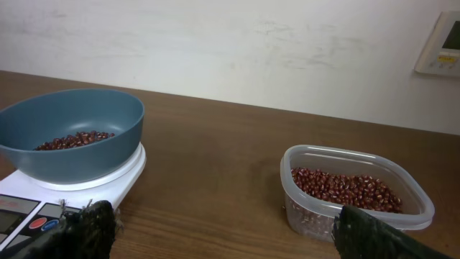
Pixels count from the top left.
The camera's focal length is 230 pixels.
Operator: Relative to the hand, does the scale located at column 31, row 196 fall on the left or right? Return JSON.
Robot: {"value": "left"}
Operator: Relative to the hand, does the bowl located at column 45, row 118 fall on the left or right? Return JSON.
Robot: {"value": "left"}
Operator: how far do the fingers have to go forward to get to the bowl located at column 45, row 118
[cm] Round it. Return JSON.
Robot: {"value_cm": 24}
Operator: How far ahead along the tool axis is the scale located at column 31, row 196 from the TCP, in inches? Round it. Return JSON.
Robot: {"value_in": 6}
